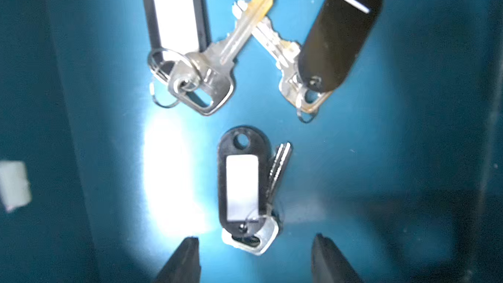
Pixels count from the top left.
(1) Say the move that gets the fingers lined up with the key at pixel <207, 75>.
Solution: 2.0 cm left, 5.3 cm up
(2) How far is it, along the gripper's heading, from the fingertips to the key at pixel <207, 75>?
Solution: 3.3 cm
